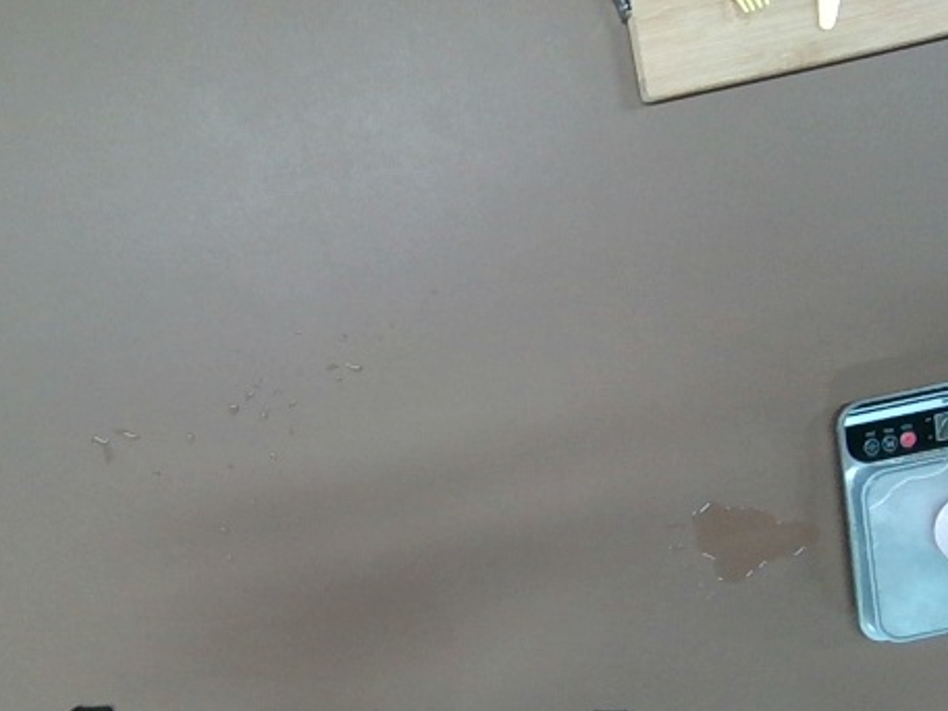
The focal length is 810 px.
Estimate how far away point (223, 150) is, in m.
0.587
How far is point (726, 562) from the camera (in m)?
0.657
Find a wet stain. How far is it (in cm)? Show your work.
Pixel: (741, 539)
Edges: (694, 538), (803, 552)
Size in pixels = √((803 - 694)² + (552 - 538)²) = 110 px
Actual size ≈ 9.3 cm
Distance from the camera = focal length · actual size / size in pixels = 810 · 9.3 / 110 = 68.5 cm
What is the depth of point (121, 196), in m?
0.590
